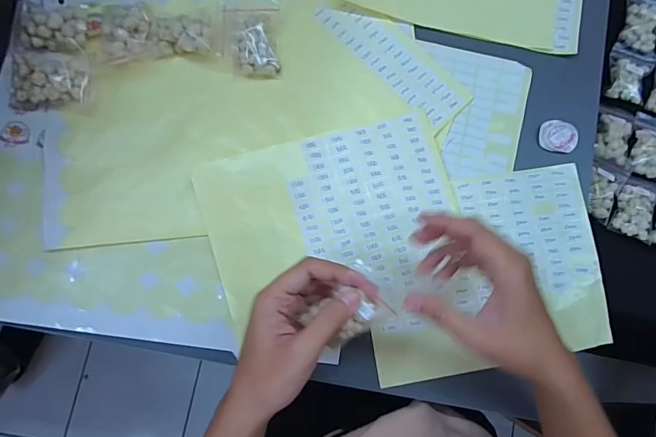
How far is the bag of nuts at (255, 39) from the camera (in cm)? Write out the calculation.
Edges: (254, 8), (254, 78)
Real size ≈ 6.2 cm
Size in the image = 78 - 8 = 70 px
Focal length ≈ 420 px
Distance = focal length × real size / size in the image = 420 × 6.2 / 70 = 37.2 cm
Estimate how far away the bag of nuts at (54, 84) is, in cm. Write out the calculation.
Edges: (11, 80), (90, 80)
Real size ≈ 6.6 cm
Size in the image = 90 - 11 = 79 px
Distance = focal length × real size / size in the image = 420 × 6.6 / 79 = 35.1 cm
